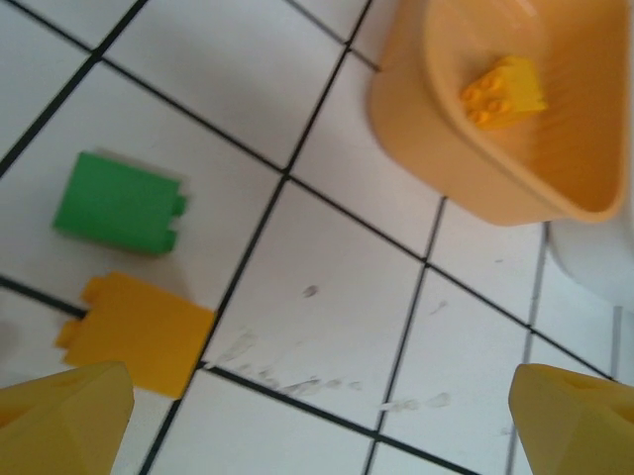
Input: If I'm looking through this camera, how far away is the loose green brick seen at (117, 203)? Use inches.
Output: It's roughly 5.9 inches from the lens.
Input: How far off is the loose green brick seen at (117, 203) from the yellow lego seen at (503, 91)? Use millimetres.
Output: About 237 millimetres, straight-line.
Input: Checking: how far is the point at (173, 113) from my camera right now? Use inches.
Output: Estimated at 7.2 inches.
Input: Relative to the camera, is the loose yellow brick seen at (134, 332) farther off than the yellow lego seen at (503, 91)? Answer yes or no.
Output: No
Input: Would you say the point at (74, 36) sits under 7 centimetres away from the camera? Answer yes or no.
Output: No
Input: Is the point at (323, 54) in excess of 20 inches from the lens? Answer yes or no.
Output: No
